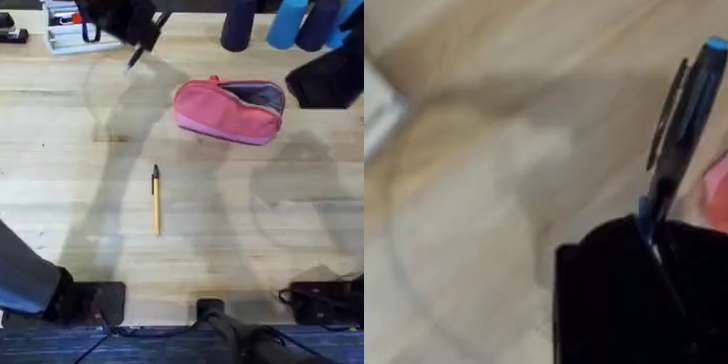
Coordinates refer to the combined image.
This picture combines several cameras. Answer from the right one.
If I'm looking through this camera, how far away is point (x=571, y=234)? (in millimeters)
344
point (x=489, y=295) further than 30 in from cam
Nope.
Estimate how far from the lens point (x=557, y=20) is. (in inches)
13.3
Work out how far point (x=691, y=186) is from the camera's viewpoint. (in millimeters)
341
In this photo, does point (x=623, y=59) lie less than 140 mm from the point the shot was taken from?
Nope.
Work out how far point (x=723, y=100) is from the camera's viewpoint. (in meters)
0.339
